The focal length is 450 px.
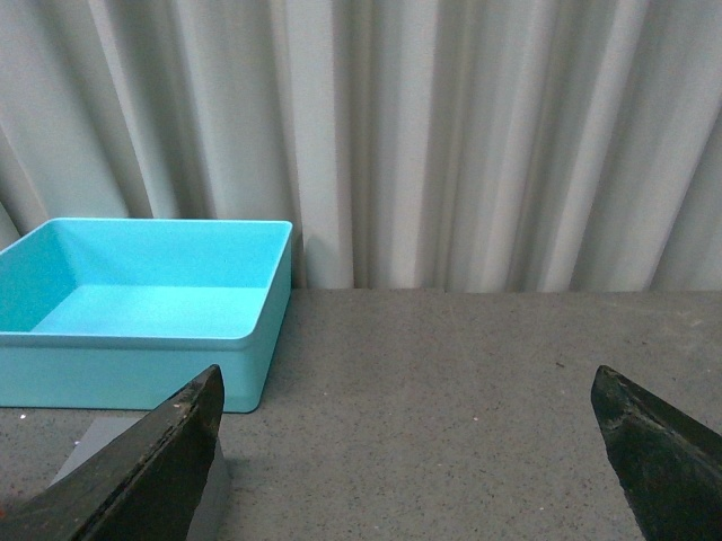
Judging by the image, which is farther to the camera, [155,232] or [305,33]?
[155,232]

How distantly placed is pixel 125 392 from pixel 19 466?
0.098 m

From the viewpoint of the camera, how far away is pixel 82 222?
1.914 ft

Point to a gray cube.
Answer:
[104, 432]

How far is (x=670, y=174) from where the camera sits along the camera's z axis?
21.89 inches

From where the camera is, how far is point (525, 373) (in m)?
0.491

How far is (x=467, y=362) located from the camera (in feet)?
1.661

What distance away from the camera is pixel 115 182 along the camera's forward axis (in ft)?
1.890

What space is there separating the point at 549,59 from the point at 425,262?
0.291m

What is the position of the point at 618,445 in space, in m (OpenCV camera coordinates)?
(0.052, 0.034, 0.089)

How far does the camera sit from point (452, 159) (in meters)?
0.591

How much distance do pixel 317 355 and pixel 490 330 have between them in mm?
216

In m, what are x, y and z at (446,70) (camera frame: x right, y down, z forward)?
(0.097, -0.238, 0.516)

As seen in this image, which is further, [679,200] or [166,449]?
[679,200]

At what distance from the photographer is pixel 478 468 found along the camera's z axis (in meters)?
0.388

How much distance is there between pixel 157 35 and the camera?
507mm

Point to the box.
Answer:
[137, 378]

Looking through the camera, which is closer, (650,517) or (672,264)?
(650,517)

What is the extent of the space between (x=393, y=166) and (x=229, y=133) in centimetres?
20.4
